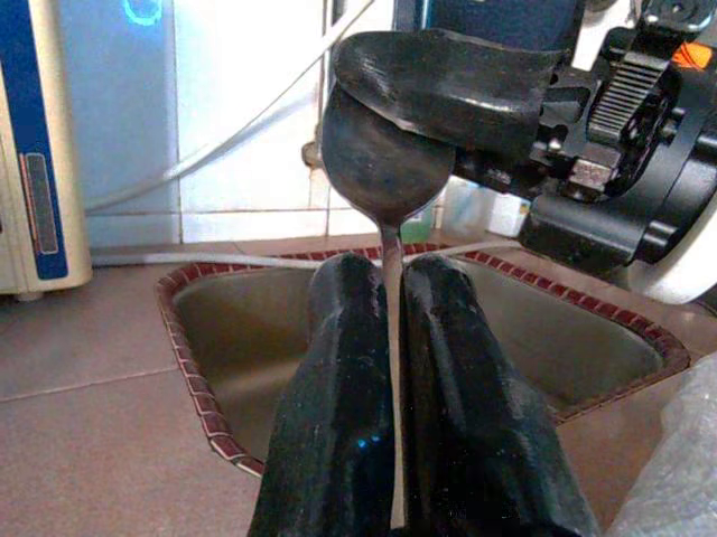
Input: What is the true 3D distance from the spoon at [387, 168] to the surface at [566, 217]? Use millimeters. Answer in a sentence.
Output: The straight-line distance between the spoon at [387, 168] and the surface at [566, 217] is 53 mm.
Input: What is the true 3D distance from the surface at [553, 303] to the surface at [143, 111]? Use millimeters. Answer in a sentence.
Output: The straight-line distance between the surface at [553, 303] and the surface at [143, 111] is 498 mm.
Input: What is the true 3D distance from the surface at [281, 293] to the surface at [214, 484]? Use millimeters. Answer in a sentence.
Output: The straight-line distance between the surface at [281, 293] and the surface at [214, 484] is 317 mm.
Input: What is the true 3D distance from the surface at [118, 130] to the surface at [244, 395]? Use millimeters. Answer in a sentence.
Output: The straight-line distance between the surface at [118, 130] and the surface at [244, 395] is 304 mm.
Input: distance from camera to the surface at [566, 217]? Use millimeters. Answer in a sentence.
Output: The depth of the surface at [566, 217] is 119 mm.
